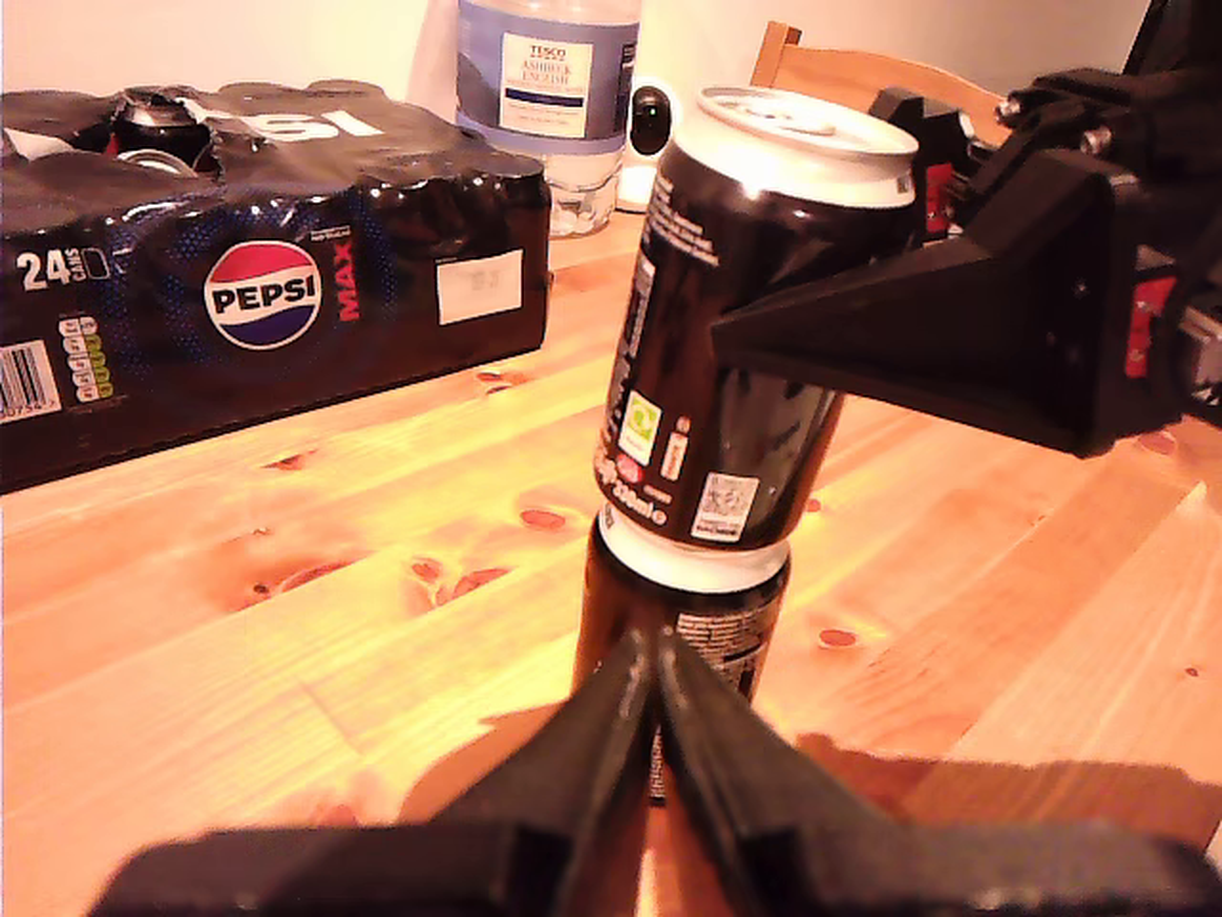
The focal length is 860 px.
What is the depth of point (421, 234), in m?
0.487
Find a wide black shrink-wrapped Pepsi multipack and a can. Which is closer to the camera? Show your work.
Wide black shrink-wrapped Pepsi multipack: pixel (340, 247), depth ~ 45.8 cm
Can: pixel (783, 190), depth ~ 18.3 cm
Comparison: 18.3 < 45.8
Closer: can
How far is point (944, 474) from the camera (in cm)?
51.6
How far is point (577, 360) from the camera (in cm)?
58.4
